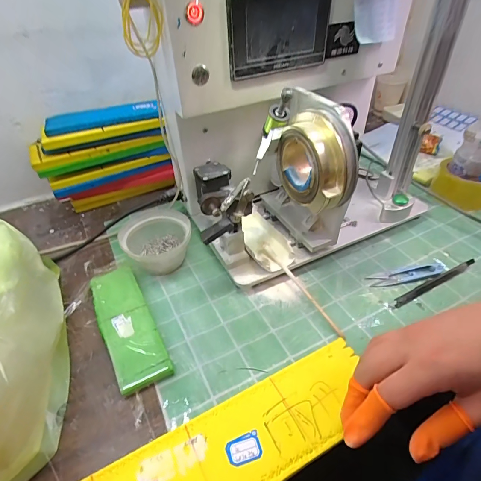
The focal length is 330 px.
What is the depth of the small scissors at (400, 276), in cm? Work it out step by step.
Edge pixels: (370, 284), (444, 267)
Physical span parallel to the image plane ≈ 10.3 cm
Apparent span = √((444 − 370)² + (284 − 267)²) = 76 px
Distance from the camera = focal length × physical span ÷ apparent span = 330 × 10.3 ÷ 76 = 44.7 cm
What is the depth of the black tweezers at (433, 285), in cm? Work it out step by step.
Edge pixels: (394, 305), (474, 259)
Physical span parallel to the image plane ≈ 12.4 cm
Apparent span = √((474 − 394)² + (305 − 259)²) = 92 px
Distance from the camera = focal length × physical span ÷ apparent span = 330 × 12.4 ÷ 92 = 44.5 cm
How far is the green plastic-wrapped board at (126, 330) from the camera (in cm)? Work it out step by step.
Edge pixels: (104, 273), (149, 385)
Physical span parallel to the image plane ≈ 14.8 cm
Apparent span = √((149 − 104)² + (385 − 273)²) = 121 px
Distance from the camera = focal length × physical span ÷ apparent span = 330 × 14.8 ÷ 121 = 40.4 cm
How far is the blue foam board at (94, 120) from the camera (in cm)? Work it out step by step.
Edge pixels: (44, 127), (157, 107)
Physical span parallel to the image plane ≈ 19.1 cm
Apparent span = √((157 − 44)² + (127 − 107)²) = 115 px
Distance from the camera = focal length × physical span ÷ apparent span = 330 × 19.1 ÷ 115 = 54.8 cm
